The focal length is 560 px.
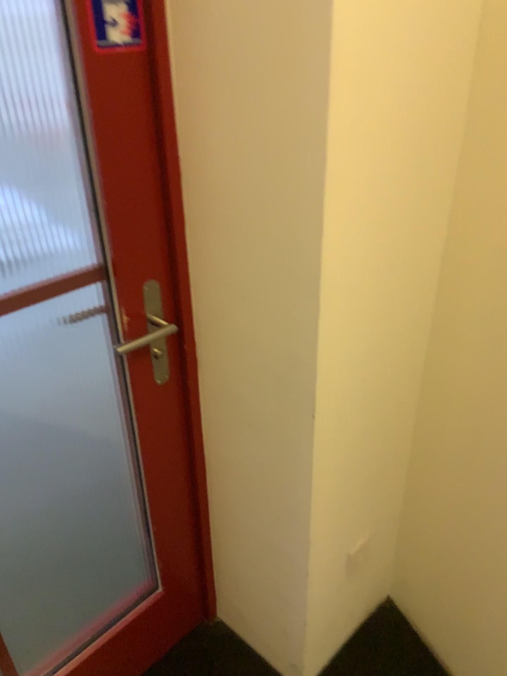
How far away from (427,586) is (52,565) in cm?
114

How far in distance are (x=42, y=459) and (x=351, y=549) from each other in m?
1.35

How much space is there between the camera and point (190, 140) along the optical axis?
933 millimetres

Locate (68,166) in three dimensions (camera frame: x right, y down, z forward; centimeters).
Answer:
(-56, -50, 170)

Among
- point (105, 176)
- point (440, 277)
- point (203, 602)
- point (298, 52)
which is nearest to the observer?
point (298, 52)

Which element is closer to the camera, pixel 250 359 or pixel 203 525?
pixel 250 359

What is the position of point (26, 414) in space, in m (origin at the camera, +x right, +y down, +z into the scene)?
(-0.96, 0.36, 2.35)

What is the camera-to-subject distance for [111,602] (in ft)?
5.43

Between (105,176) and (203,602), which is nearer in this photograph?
(105,176)

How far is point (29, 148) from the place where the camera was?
5.71 feet

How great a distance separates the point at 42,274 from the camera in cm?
193

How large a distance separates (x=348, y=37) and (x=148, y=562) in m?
1.47

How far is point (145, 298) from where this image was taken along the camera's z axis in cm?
106

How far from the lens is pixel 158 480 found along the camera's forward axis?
1273 mm

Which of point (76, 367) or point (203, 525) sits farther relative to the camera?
point (76, 367)

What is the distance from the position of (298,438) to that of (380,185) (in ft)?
1.52

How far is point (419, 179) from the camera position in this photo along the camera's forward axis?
96cm

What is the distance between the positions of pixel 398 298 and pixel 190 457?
0.60 m

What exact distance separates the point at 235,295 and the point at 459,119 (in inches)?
19.8

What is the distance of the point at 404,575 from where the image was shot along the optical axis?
1.54m

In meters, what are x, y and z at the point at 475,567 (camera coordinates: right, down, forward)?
(0.49, 0.53, 1.23)

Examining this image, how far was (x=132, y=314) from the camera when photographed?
40.4 inches

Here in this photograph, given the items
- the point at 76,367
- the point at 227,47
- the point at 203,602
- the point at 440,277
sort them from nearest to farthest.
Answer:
the point at 227,47
the point at 440,277
the point at 203,602
the point at 76,367
